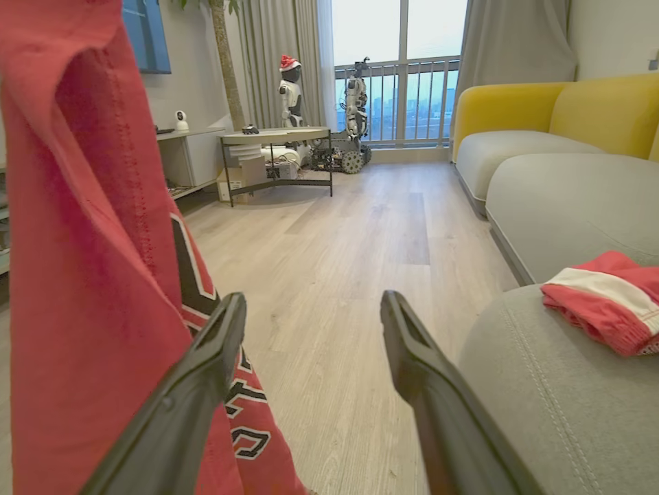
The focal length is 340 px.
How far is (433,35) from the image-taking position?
10.949 feet

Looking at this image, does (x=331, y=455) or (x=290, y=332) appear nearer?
(x=331, y=455)

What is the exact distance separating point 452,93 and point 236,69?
7.001 feet

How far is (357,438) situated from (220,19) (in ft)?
10.529

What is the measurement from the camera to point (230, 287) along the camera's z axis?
1286mm

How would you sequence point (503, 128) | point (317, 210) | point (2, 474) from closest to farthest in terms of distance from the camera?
point (2, 474) → point (317, 210) → point (503, 128)

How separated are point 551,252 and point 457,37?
3177mm

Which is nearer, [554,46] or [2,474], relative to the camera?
[2,474]

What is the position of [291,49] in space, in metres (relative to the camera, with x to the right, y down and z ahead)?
(-0.382, -1.982, 3.397)

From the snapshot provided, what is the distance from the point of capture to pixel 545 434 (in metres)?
0.306

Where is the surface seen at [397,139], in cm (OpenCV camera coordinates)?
(74.4, -119.0, 382.7)

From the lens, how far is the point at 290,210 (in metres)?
2.211

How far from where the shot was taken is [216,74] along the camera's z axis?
3.093m

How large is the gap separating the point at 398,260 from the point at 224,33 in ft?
8.412

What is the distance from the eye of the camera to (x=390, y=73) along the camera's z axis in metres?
3.579

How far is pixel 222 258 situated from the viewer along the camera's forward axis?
61.10 inches

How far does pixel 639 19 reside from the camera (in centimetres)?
198.6

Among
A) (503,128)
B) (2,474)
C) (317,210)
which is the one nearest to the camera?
(2,474)

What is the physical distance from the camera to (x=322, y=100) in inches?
139.13

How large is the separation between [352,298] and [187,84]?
248.4 centimetres

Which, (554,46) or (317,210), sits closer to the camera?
(317,210)

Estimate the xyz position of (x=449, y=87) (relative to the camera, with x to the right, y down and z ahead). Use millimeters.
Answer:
(1205, -1599, 3490)

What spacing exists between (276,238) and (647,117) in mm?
1686
